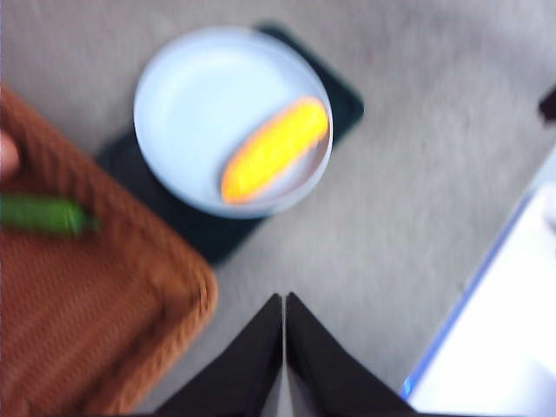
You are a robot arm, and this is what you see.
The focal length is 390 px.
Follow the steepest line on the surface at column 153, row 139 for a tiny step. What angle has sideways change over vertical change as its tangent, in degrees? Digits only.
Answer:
44
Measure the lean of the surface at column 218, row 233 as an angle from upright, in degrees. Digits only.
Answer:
89
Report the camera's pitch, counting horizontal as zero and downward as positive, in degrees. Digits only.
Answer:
70
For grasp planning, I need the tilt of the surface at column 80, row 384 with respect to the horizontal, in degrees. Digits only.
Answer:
1
